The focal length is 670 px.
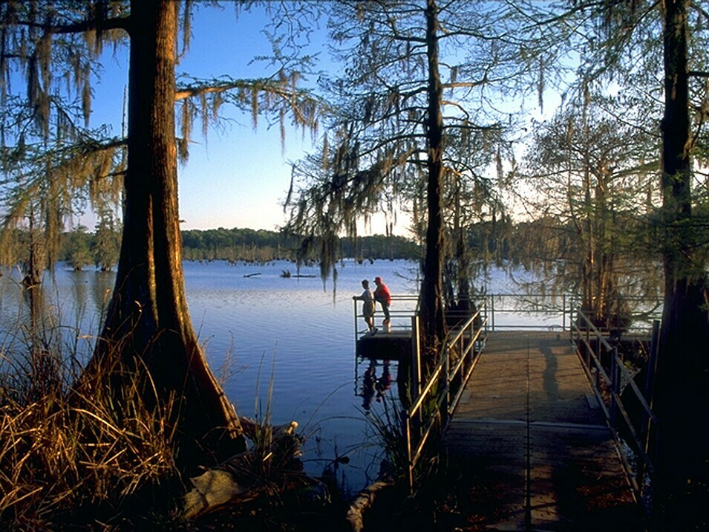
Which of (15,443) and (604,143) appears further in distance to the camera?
(604,143)

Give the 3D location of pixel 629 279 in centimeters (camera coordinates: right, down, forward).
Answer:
(782, 39, 1900)

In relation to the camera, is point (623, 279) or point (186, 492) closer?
point (186, 492)

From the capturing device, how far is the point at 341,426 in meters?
11.5

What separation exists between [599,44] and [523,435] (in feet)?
15.1

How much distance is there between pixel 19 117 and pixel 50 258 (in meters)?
1.71

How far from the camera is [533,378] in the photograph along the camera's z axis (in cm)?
1045

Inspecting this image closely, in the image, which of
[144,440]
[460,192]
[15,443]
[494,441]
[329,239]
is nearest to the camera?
[15,443]

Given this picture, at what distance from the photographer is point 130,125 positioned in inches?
273

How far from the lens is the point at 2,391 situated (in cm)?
484

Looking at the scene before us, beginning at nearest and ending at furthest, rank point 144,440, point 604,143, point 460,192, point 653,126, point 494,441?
1. point 144,440
2. point 494,441
3. point 653,126
4. point 460,192
5. point 604,143

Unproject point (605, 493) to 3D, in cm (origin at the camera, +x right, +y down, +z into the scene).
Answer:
(210, 191, 559)

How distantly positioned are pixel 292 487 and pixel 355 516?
4.21 ft

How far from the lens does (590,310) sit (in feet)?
58.0

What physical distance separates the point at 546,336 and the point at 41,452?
13.5 meters

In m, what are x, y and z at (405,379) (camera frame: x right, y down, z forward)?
(1.16, 2.56, 15.07)

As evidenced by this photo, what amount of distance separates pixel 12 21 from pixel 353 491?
633 cm

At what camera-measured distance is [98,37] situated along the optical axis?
7406 millimetres

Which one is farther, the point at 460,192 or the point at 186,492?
the point at 460,192

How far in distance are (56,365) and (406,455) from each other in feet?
9.21

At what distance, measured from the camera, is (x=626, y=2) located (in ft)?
25.7

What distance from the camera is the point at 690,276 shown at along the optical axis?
612 centimetres

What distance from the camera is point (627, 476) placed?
231 inches
